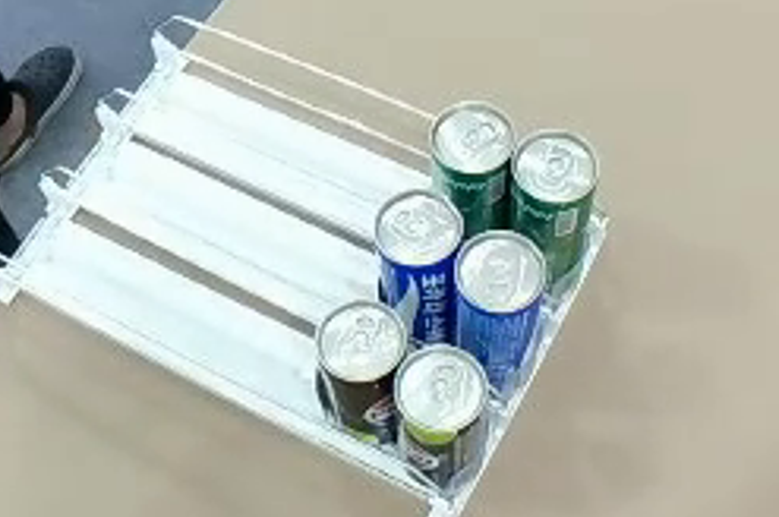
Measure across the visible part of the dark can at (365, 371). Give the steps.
Real size ≈ 4.4 cm
Edges: (318, 365), (397, 375)
Size in the image = √((397 − 318)² + (375 − 365)²) = 80 px
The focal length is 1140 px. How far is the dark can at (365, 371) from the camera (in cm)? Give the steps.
Distance from the camera = focal length × real size / size in the image = 1140 × 4.4 / 80 = 62.7 cm
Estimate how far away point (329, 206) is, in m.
0.819
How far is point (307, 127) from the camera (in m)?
0.854
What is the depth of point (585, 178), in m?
0.651
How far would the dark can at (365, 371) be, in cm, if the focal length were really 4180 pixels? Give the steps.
Distance from the camera = focal length × real size / size in the image = 4180 × 4.4 / 80 = 229.9 cm
